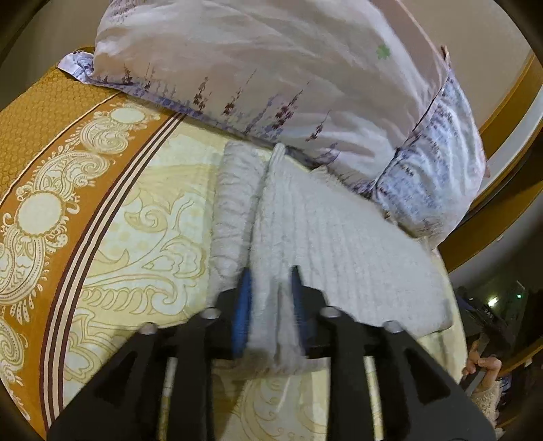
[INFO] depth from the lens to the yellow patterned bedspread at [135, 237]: 5 inches.
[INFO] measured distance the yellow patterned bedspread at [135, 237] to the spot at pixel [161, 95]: 8 inches.
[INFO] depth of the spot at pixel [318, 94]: 8 inches.
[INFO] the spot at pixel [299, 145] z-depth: 11 inches.
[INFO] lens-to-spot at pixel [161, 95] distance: 8 inches.
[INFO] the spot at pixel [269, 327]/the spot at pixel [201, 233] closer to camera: The spot at pixel [269, 327].
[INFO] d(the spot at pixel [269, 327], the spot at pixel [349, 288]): 3 inches.
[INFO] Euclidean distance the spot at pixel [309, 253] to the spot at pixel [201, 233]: 3 inches.
